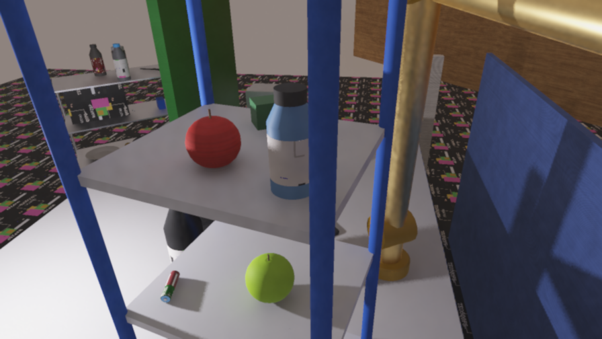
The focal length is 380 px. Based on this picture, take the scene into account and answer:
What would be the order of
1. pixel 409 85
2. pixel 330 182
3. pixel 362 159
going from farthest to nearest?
1. pixel 409 85
2. pixel 362 159
3. pixel 330 182

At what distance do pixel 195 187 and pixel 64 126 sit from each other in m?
0.151

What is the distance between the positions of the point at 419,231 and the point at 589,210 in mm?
387

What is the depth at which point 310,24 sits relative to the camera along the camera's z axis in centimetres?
23.3

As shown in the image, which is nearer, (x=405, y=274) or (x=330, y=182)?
(x=330, y=182)

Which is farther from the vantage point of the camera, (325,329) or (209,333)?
(209,333)

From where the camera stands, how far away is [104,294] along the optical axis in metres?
0.493

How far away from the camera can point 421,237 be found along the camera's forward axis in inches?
40.21

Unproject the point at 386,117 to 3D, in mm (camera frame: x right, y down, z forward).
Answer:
(114, -70, 509)

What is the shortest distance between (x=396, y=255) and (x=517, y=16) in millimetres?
574

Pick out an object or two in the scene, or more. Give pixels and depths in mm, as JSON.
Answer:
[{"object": "bottle", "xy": [289, 142], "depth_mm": 337}, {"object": "battery", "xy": [170, 286], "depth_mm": 547}]

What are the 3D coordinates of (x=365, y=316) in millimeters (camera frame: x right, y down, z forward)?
(118, 267, 693)

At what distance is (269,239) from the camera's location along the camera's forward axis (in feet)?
2.164

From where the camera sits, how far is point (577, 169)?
821 millimetres

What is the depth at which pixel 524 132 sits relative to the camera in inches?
43.63

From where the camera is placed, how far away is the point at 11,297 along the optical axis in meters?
0.860

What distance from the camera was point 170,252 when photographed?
775mm

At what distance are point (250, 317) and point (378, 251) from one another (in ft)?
0.754
